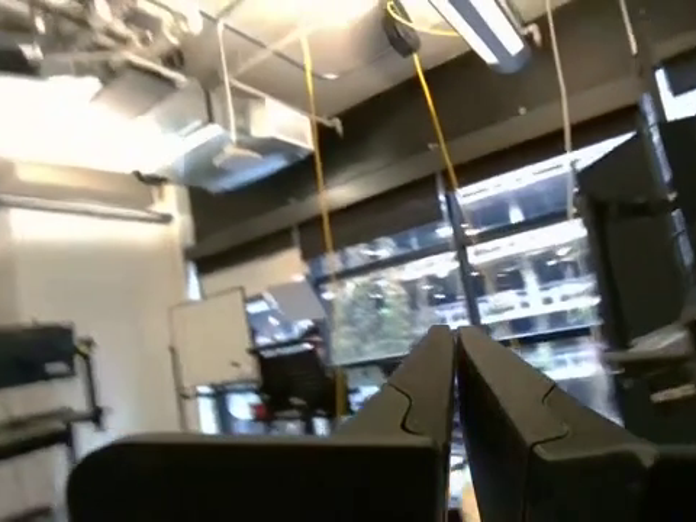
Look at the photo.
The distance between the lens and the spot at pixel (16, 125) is 354 cm.
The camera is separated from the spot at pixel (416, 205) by 387 cm.
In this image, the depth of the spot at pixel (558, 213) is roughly 333 cm.
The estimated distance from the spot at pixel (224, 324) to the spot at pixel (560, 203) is 314 cm.
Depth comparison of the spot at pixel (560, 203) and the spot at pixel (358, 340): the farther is the spot at pixel (358, 340).
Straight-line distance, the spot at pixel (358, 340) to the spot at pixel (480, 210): 148 cm.
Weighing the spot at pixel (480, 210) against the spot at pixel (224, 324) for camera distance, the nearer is the spot at pixel (480, 210).
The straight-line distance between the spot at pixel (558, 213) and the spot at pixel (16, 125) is 393 cm.
